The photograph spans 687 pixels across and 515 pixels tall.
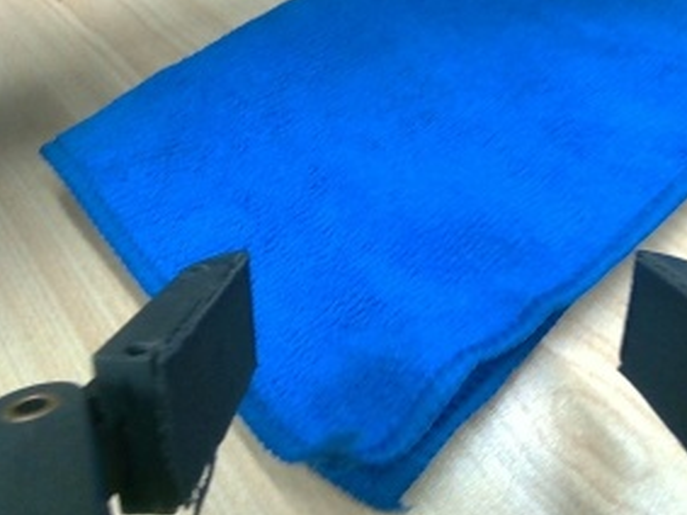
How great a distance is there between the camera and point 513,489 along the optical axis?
0.370 feet

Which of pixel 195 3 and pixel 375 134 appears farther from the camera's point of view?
pixel 195 3

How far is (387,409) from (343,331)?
0.022 metres

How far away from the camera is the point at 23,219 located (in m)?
0.180

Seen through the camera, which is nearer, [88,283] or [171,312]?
[171,312]

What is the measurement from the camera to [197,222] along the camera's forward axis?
158 millimetres

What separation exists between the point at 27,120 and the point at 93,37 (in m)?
0.048

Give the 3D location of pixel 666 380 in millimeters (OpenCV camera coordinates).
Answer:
(52, 20, 81)

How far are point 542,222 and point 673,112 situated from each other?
0.059 meters

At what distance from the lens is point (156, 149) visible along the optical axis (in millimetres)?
174

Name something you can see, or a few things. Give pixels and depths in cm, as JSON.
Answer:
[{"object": "cloth", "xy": [452, 222], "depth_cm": 14.5}]

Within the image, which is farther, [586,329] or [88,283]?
[88,283]

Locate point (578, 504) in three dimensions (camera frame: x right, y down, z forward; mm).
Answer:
(50, 53, 109)

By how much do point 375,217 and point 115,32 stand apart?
15.4cm

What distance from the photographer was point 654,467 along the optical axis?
0.109 meters

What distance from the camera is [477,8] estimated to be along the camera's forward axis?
19.0 cm

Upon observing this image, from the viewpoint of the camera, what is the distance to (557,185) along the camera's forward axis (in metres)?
0.145

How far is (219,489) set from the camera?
12.5 cm
